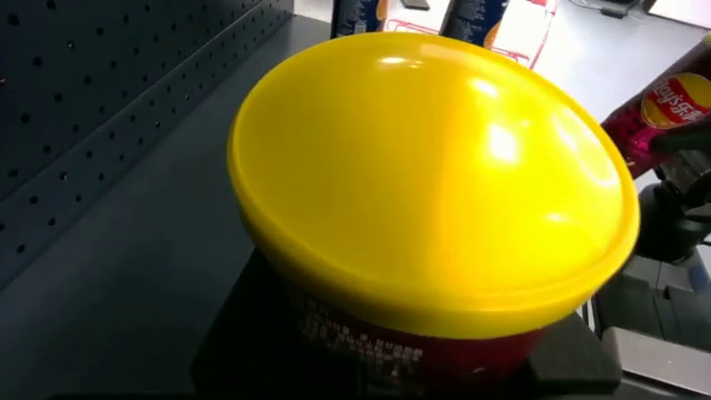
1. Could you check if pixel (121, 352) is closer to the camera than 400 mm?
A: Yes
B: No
A
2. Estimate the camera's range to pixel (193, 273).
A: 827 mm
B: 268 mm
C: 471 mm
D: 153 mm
B
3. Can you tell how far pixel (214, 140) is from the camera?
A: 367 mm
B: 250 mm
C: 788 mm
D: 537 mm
A
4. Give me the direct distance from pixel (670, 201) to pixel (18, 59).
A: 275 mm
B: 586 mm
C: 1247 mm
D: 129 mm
B
